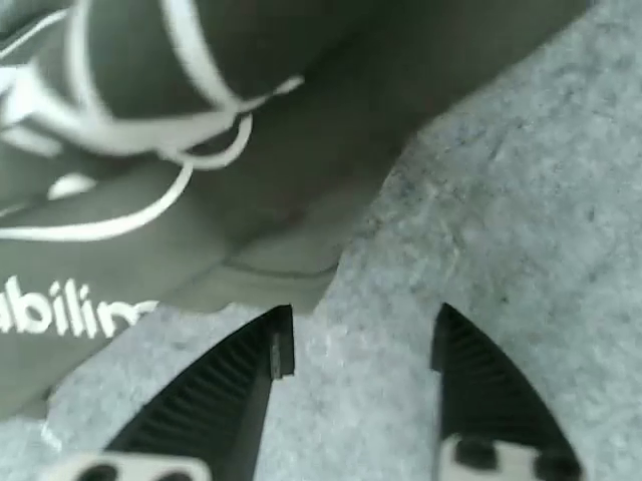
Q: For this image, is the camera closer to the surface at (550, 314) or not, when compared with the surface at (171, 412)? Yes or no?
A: No
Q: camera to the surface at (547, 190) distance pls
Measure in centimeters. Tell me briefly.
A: 17.6 cm.
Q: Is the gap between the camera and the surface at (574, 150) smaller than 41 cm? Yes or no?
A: Yes
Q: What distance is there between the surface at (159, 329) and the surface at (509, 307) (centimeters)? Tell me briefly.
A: Estimated: 15.1 cm.
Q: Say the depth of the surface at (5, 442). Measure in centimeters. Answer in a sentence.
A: It's 22.2 cm away.
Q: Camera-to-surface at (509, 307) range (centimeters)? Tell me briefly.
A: Depth: 19.4 cm.
